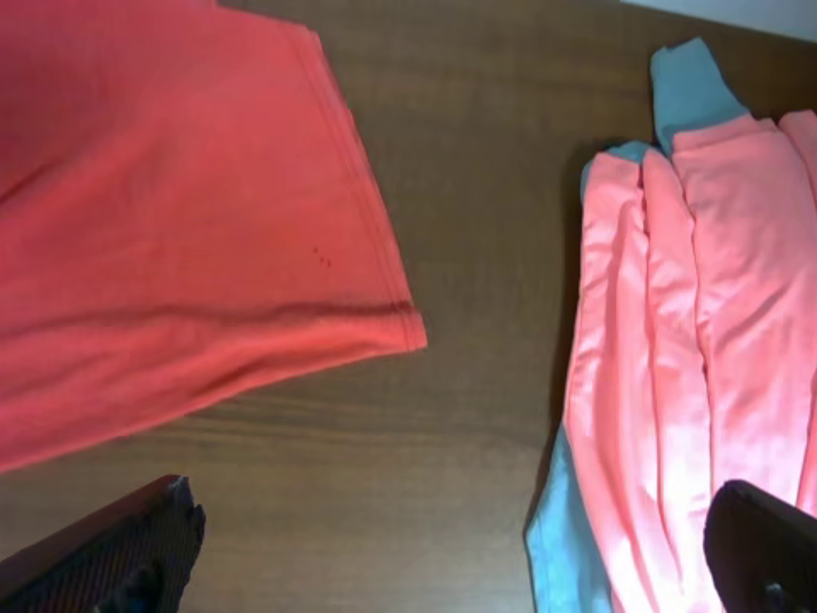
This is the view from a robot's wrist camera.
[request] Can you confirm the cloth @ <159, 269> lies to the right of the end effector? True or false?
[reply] False.
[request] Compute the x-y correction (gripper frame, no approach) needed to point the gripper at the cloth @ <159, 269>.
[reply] The gripper should go 21.0 cm left and 6.8 cm down.
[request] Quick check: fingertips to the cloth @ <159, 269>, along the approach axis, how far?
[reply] The cloth @ <159, 269>: 29.2 cm.
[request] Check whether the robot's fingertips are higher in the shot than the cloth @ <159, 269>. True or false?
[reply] False.
